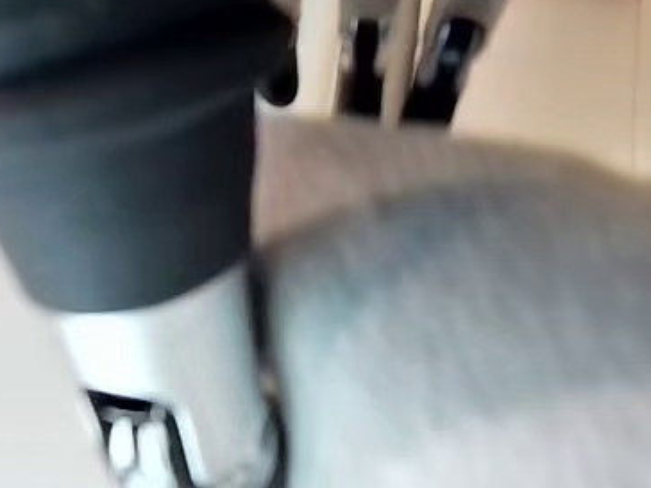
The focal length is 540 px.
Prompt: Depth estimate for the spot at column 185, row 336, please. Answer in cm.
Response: The camera is 8.5 cm from the spot at column 185, row 336.

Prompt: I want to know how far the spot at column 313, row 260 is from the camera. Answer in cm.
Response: That's 9.2 cm.

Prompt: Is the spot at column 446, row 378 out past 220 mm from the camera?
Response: no

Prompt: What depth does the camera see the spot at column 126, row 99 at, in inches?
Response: It's roughly 2.4 in from the lens.

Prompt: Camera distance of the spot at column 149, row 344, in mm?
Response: Around 87 mm.

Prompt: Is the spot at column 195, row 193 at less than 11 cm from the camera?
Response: yes

